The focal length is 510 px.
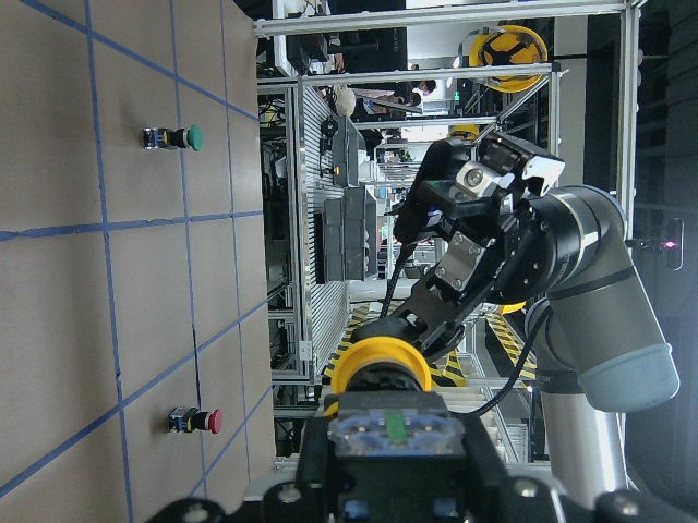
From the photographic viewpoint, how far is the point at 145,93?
0.753 m

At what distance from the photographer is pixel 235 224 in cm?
114.2

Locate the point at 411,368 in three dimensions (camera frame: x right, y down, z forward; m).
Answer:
(0.023, 0.041, 0.197)

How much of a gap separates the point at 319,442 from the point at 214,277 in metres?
0.915

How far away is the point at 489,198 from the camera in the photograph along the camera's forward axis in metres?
0.244

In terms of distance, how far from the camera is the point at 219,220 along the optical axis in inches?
41.08

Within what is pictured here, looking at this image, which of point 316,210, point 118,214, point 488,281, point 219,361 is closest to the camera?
point 488,281

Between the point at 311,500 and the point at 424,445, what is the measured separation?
35mm

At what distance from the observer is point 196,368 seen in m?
0.924

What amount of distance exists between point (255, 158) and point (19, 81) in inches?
31.47

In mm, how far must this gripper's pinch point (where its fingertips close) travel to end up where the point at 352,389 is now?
26

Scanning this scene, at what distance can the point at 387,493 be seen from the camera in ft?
0.418

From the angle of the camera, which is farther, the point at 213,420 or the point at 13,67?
the point at 213,420

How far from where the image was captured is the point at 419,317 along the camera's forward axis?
0.297 metres

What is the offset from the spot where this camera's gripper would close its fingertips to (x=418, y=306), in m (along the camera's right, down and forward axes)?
(0.027, -0.032, 0.140)

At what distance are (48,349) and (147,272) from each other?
225 millimetres

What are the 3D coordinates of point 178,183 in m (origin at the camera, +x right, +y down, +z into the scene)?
(-0.296, -0.136, 0.862)

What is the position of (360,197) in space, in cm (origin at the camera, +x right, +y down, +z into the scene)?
(3.5, -27.6, 211.7)

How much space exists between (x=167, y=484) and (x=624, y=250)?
2.452 feet

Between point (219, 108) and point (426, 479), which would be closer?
point (426, 479)

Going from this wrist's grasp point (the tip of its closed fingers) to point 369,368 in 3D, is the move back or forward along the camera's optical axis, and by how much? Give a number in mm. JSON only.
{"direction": "forward", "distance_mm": 30}

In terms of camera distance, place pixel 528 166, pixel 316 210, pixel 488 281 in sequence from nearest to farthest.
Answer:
pixel 528 166 → pixel 488 281 → pixel 316 210

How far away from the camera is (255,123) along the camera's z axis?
1.302 meters

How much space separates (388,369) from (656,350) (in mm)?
317

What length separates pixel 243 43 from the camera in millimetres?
1210

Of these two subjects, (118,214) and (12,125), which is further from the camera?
(118,214)

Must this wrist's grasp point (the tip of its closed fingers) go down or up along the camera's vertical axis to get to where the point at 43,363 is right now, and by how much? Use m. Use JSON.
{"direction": "down", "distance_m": 0.049}
